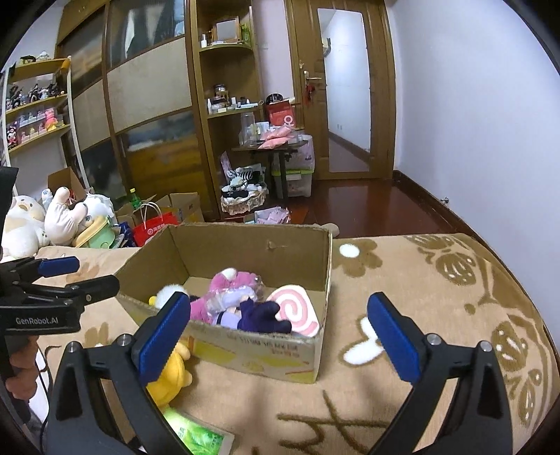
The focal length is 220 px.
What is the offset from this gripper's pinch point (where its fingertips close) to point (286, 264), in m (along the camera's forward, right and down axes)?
(0.158, 0.008, 0.006)

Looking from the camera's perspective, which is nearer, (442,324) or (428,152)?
(442,324)

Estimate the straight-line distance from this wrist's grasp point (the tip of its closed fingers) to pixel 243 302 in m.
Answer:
0.080

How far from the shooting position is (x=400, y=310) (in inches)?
9.61

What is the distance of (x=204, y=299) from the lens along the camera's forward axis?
24.4 centimetres

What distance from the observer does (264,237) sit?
0.893 feet

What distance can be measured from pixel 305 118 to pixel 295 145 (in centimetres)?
74.7

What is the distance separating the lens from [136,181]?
133.2cm

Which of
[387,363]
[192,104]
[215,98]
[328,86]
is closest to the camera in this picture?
[387,363]

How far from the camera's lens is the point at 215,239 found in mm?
293

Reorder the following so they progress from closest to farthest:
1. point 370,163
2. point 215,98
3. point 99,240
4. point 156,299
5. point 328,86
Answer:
point 156,299, point 99,240, point 215,98, point 328,86, point 370,163

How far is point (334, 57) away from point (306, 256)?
6.175 ft

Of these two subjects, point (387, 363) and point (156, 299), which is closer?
point (387, 363)

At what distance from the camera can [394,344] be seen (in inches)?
2.89

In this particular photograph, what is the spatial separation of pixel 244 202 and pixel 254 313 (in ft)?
3.526

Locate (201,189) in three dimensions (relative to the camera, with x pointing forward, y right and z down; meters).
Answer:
(1.365, -0.522, -0.288)

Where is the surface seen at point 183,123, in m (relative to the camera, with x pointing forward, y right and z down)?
(1.156, -0.605, -0.692)

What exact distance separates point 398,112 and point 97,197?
233.6 cm

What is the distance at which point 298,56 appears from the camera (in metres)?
1.312

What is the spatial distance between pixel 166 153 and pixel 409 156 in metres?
1.941

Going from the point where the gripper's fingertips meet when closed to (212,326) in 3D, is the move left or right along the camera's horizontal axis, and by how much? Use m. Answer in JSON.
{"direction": "left", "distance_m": 0.052}

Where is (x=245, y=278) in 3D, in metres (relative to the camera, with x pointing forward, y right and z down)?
(0.275, -0.043, 0.060)

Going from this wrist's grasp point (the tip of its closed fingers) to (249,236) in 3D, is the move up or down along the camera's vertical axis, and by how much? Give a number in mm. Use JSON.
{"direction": "up", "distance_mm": 32}

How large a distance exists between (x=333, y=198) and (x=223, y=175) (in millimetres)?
827

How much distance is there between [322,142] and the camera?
1.717 metres

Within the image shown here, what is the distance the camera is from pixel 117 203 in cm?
138.8

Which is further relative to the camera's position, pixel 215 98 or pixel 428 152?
pixel 428 152
